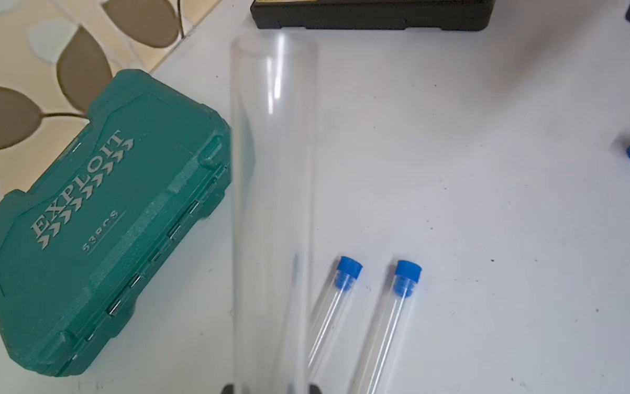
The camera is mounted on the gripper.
| 3D distance between the spot at pixel (200, 326) and the spot at pixel (613, 242) | 27.6 cm |
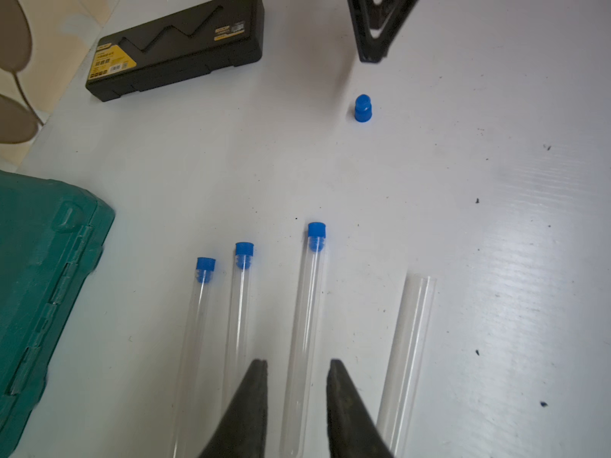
| 3D distance between the spot at pixel (419, 33) and the spot at pixel (380, 165) | 14.3 cm |
